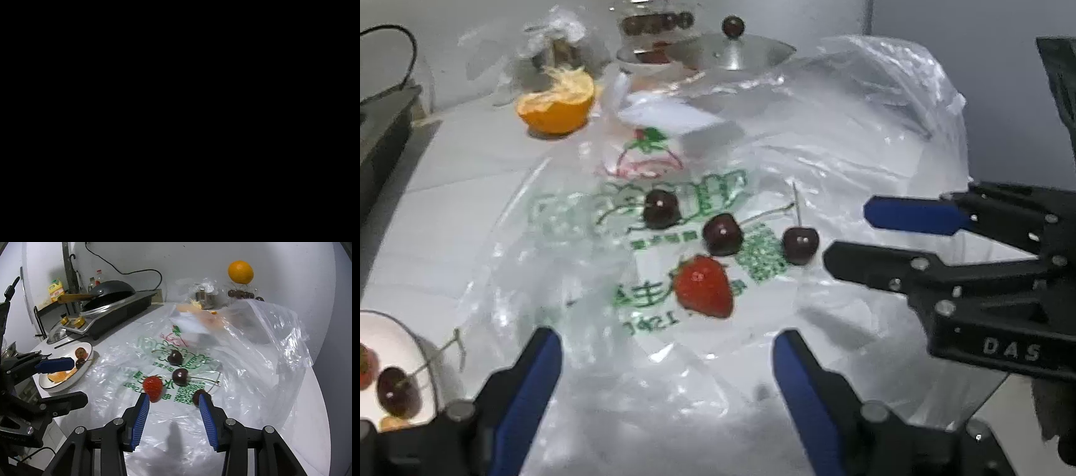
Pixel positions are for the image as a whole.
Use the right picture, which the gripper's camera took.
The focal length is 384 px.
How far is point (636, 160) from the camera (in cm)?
27.8
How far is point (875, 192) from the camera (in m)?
0.257
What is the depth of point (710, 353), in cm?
21.0
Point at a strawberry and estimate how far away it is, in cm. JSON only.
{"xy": [705, 286], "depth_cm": 21.8}
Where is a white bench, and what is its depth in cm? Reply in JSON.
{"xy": [468, 186], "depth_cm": 36.4}
